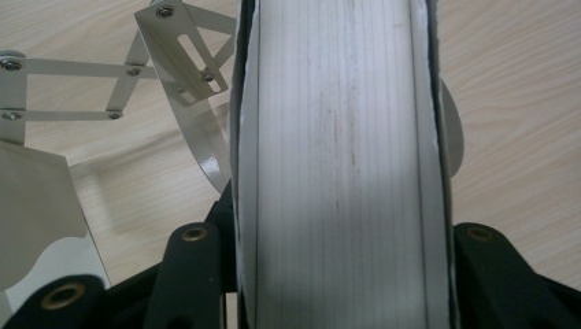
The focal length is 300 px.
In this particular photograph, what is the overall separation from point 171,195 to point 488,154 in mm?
317

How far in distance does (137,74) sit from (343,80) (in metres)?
0.176

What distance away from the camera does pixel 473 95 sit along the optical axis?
30.7cm

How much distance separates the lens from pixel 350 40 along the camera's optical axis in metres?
0.069

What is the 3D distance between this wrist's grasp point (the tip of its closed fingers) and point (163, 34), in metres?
0.124

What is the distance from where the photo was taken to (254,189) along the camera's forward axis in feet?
0.224

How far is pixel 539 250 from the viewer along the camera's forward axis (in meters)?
0.288

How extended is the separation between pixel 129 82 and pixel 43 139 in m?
0.159

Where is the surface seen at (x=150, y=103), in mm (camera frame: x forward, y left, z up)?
(296, 141, 61)

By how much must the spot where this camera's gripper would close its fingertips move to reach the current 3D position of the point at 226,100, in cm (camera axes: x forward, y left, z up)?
(18.5, 7.4, 7.2)

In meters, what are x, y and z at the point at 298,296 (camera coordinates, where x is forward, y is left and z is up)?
(0.066, -0.002, -0.029)

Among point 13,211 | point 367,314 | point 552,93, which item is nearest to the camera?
point 367,314

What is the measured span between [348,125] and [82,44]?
1.126ft

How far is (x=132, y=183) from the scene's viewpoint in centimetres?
28.5

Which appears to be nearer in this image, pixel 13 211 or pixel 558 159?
pixel 13 211

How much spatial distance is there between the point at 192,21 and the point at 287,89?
129 millimetres

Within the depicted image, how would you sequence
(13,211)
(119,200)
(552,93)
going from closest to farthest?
(13,211) → (119,200) → (552,93)

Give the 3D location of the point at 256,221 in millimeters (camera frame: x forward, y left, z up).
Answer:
(68, 8, -13)

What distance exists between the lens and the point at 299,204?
0.221ft

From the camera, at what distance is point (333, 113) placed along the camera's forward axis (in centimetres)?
6.8

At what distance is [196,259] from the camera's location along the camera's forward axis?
2.60 inches

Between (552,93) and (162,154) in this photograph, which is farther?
(552,93)

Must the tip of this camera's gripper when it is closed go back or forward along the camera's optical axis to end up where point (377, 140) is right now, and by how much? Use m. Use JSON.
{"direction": "back", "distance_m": 0.047}

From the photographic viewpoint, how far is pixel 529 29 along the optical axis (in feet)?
1.046

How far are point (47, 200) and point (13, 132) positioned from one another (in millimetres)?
56

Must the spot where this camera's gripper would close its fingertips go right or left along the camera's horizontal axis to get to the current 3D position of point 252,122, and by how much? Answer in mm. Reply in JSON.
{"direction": "left", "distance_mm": 18}

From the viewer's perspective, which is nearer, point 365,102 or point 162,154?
point 365,102
